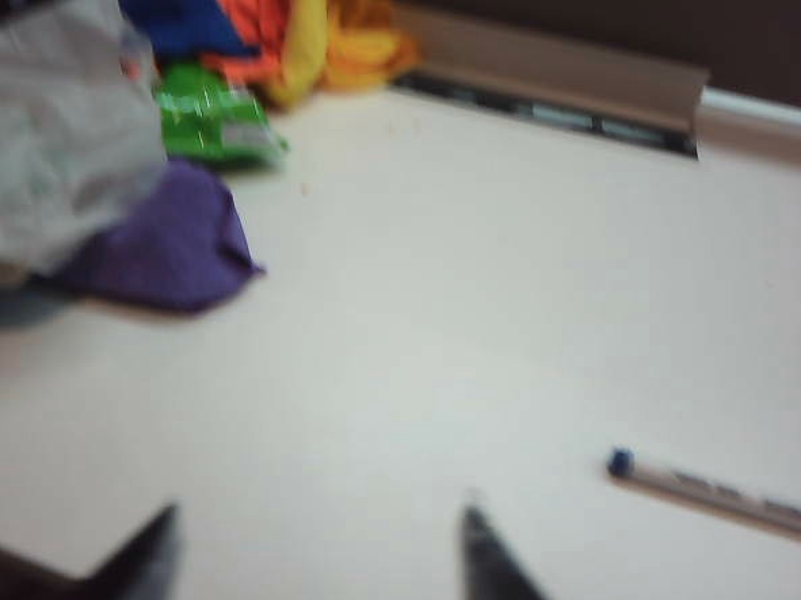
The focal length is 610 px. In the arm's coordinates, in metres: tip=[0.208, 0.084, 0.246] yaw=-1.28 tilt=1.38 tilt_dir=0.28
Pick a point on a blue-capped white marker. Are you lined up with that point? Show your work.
Blue-capped white marker: at (625, 466)
Where the gripper would land if lowered straight down: below the image
Gap right in the image ≈ 0.162 m
Gap up in the image ≈ 0.159 m
Image right, in the arm's axes = (cos(yaw), sin(yaw)) = (cos(-1.28), sin(-1.28)) = (0.287, -0.958)
Image up, in the arm's axes = (-sin(yaw), cos(yaw)) = (0.958, 0.287)
Move = gap right × image right + gap up × image up = 0.162 × (0.287, -0.958) + 0.159 × (0.958, 0.287) = (0.199, -0.110) m
Target = tip + move = (0.208, 0.084) + (0.199, -0.110) = (0.407, -0.026) m
Distance to move = √(0.199² + (-0.110)²) = 0.227 m
Lined up (within 0.02 m)? 0.227 ≥ 0.02, so no
